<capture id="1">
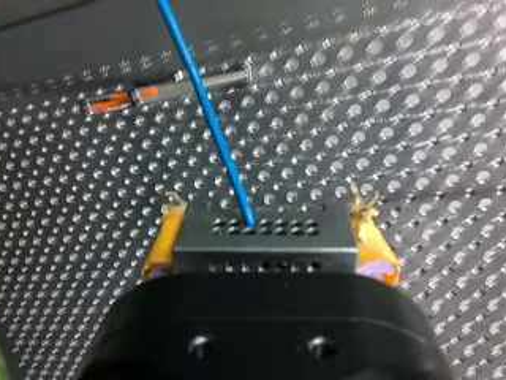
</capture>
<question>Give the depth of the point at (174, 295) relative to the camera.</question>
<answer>8.7 centimetres or so.</answer>
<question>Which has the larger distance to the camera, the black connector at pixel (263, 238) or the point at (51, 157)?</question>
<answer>It's the point at (51, 157).</answer>
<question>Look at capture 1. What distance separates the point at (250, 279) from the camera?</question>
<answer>The point at (250, 279) sits about 9.0 centimetres away.</answer>
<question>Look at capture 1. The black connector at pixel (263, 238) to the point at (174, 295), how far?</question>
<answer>I'd say 3.5 centimetres.</answer>
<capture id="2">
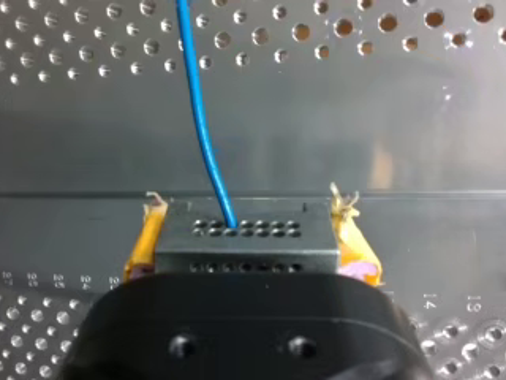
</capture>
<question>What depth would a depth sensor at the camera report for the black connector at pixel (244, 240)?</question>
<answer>11.4 centimetres.</answer>
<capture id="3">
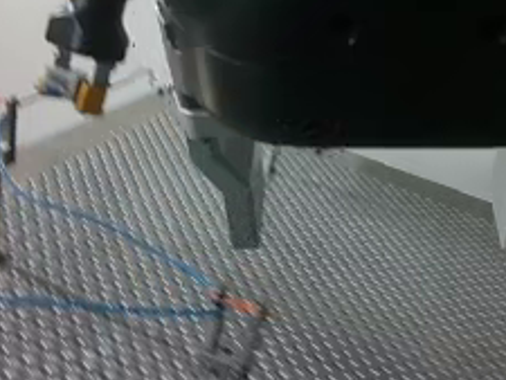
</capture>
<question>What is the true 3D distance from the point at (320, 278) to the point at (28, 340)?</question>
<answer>It's about 29.6 centimetres.</answer>
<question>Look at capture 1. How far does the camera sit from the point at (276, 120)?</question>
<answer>36.7 centimetres from the camera.</answer>
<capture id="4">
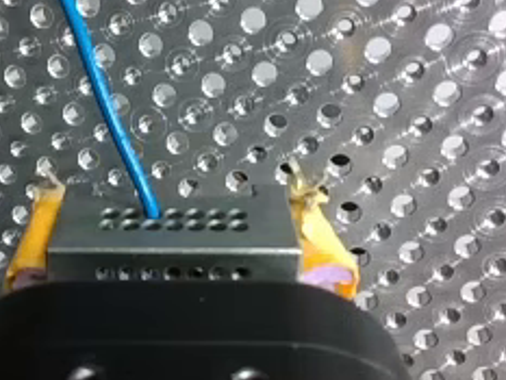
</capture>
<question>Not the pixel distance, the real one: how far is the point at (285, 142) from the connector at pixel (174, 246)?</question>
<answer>I'd say 14.7 centimetres.</answer>
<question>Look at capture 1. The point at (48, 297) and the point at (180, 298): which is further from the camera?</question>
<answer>The point at (48, 297) is more distant.</answer>
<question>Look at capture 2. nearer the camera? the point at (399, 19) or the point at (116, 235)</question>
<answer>The point at (399, 19), by the look of it.</answer>
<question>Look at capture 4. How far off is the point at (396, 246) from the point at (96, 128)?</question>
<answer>They're about 12.8 centimetres apart.</answer>
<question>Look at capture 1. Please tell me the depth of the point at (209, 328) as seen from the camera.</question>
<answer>7.8 centimetres, roughly.</answer>
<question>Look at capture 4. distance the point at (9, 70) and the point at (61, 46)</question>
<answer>About 2.6 centimetres.</answer>
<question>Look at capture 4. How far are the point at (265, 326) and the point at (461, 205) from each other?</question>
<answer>My estimate is 18.5 centimetres.</answer>
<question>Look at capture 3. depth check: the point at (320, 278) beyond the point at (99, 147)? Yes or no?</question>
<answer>no</answer>
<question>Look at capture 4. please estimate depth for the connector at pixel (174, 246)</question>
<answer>About 11.0 centimetres.</answer>
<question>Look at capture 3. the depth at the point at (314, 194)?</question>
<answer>It's about 89.4 centimetres away.</answer>
